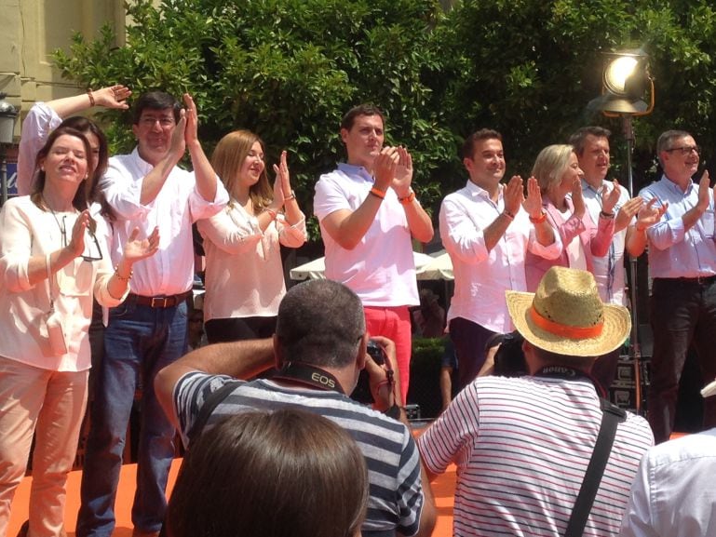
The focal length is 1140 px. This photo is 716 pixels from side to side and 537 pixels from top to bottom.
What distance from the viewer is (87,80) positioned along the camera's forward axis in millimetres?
11390

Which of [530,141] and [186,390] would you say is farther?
[530,141]

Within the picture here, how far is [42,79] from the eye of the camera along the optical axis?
18717mm

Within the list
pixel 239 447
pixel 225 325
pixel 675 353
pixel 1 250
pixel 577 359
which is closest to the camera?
pixel 239 447

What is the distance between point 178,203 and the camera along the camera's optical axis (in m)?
4.98

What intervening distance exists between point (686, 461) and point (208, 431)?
932mm

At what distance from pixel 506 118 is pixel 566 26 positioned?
1.10 m

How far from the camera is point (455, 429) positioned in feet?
10.5

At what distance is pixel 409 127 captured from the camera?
454 inches

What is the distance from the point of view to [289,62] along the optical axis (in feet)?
35.1

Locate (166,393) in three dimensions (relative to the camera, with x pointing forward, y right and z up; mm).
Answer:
(3064, -515, -335)

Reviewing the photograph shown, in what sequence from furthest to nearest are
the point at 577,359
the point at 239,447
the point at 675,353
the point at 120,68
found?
1. the point at 120,68
2. the point at 675,353
3. the point at 577,359
4. the point at 239,447

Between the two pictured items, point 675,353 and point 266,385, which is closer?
point 266,385

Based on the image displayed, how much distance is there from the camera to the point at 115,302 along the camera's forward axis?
448 cm

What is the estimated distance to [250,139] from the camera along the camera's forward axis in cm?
559

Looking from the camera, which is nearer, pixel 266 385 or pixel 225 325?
pixel 266 385

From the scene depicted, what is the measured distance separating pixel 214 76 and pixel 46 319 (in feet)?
23.9

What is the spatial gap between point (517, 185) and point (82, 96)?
209 centimetres

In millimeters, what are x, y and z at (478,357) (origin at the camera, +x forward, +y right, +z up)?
(5680, 598, -445)

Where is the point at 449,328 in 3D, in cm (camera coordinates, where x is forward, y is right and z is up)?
(585, 47, -31)

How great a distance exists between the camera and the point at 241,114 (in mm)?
10929

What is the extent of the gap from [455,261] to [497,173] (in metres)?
0.56

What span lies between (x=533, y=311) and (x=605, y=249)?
259cm
